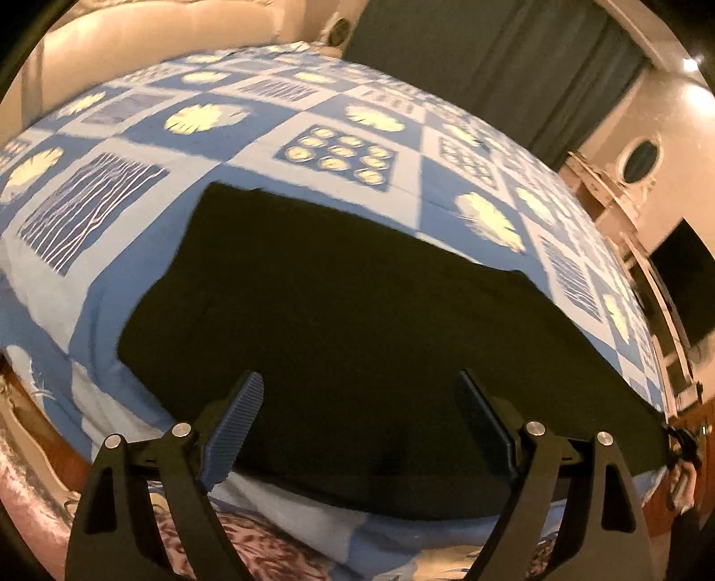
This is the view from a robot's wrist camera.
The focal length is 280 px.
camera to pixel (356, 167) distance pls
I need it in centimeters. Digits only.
32.0
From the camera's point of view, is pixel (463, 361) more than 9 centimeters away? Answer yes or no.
Yes.
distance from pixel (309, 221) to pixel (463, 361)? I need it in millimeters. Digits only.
145
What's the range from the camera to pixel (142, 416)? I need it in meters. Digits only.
0.107
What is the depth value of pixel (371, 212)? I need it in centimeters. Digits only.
26.9
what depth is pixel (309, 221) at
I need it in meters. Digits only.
0.187
